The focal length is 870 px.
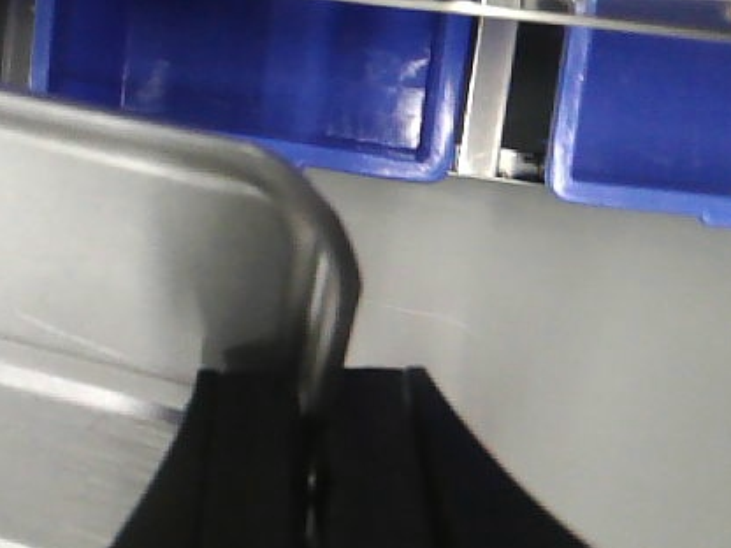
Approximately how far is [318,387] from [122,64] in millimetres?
805

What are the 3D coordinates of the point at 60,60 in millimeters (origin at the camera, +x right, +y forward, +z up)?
(-274, 753, 192)

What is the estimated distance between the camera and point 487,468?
0.10 metres

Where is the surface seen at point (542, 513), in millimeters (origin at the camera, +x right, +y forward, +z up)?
(17, 87, -23)

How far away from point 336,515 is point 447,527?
0.01 meters

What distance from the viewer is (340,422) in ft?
0.35

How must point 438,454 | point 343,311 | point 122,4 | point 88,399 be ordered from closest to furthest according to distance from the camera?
point 438,454, point 343,311, point 88,399, point 122,4

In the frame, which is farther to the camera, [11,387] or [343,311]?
[11,387]

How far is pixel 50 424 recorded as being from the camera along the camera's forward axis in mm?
145

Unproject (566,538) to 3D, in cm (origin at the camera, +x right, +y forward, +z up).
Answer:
(1.8, 8.4, -2.4)

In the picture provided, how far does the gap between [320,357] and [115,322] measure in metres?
0.04

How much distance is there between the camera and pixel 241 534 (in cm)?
8.4

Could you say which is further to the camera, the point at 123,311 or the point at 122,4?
the point at 122,4

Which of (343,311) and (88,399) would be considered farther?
(88,399)

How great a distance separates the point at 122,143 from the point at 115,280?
2.2cm

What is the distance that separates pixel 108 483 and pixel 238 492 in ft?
0.24

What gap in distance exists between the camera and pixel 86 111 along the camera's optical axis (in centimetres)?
12.2

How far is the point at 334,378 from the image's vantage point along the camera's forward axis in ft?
0.38

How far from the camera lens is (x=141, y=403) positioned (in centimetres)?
13.9

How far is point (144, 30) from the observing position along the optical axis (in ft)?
2.77

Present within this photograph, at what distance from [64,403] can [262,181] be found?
0.05 m

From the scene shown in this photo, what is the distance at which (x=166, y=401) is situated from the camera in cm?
13.7

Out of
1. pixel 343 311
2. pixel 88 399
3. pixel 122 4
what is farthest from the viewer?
pixel 122 4
